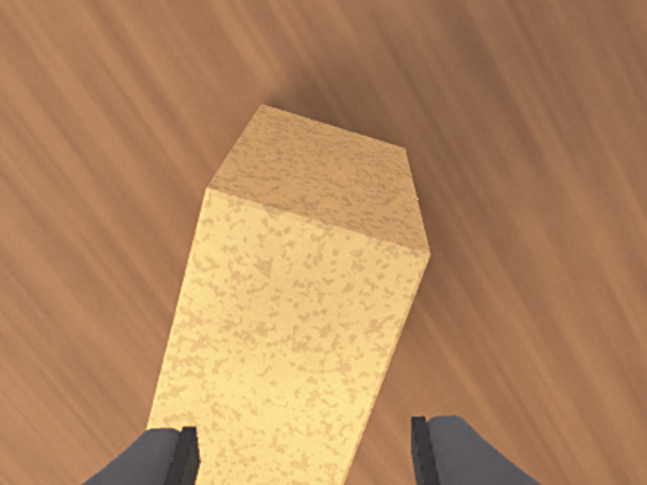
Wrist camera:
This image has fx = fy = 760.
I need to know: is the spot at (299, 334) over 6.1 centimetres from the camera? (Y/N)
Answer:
Y
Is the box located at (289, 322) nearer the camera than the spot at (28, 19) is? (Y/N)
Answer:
Y
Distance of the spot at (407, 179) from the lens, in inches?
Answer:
Estimated at 6.9 inches.
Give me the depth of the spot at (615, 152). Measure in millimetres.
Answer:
That's 204 millimetres.
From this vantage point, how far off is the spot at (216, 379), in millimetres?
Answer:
141 millimetres.
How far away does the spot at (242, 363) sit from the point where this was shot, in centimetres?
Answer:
Depth: 14.0 centimetres.
